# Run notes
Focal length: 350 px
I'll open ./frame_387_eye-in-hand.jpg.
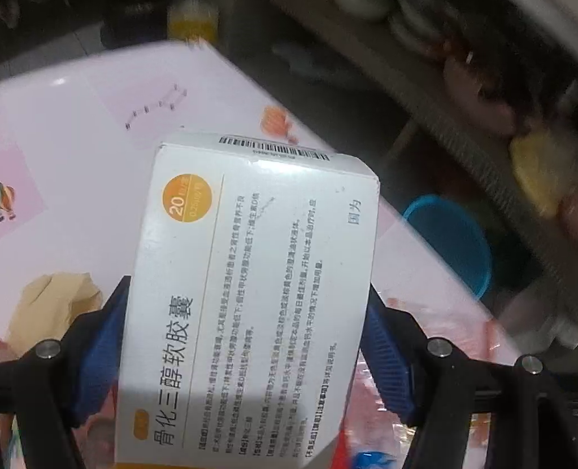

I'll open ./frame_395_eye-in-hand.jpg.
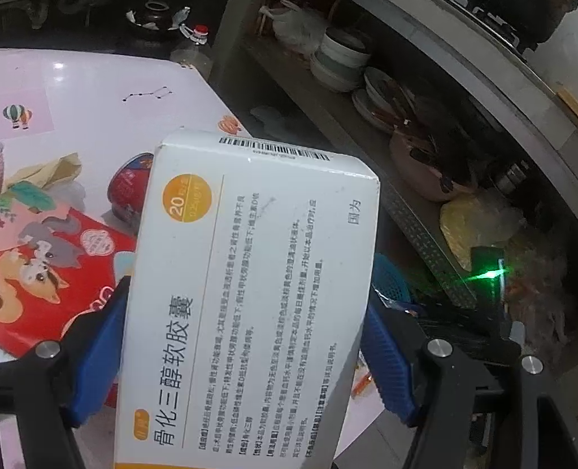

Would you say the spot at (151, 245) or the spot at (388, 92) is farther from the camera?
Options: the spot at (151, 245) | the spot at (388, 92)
the spot at (388, 92)
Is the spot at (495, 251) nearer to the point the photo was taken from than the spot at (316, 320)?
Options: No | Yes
No
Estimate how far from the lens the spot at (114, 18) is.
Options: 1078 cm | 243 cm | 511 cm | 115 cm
115 cm
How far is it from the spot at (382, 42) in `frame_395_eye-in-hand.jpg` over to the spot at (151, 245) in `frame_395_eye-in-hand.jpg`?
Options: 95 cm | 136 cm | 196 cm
136 cm
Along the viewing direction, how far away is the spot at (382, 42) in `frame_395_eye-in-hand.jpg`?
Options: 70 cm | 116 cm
116 cm
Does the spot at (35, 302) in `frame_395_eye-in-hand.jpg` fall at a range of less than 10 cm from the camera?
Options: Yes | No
No
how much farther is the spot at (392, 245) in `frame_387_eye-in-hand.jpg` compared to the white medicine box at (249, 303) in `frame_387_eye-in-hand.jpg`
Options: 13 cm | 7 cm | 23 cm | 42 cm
23 cm
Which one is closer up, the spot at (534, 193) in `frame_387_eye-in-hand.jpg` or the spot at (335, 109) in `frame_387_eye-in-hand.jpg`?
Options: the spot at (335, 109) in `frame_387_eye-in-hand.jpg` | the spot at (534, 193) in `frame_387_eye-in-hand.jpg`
the spot at (534, 193) in `frame_387_eye-in-hand.jpg`
